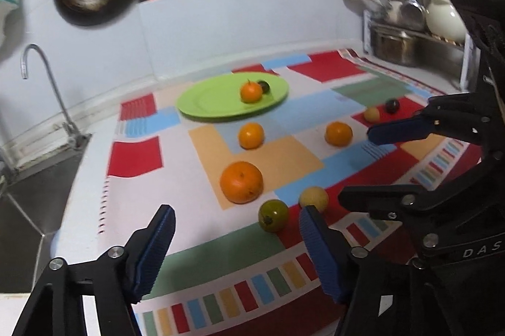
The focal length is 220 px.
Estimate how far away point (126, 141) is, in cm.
34.5
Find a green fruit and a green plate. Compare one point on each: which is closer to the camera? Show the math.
Green fruit: pixel (273, 215), depth ≈ 17.4 cm
Green plate: pixel (218, 100), depth ≈ 43.0 cm
Compare the depths: 17.4 < 43.0
Closer to the camera: green fruit
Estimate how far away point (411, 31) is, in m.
0.44
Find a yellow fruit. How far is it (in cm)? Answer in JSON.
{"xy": [314, 197], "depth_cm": 18.2}
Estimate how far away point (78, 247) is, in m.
0.19
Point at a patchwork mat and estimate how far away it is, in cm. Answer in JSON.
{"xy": [181, 252], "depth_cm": 17.8}
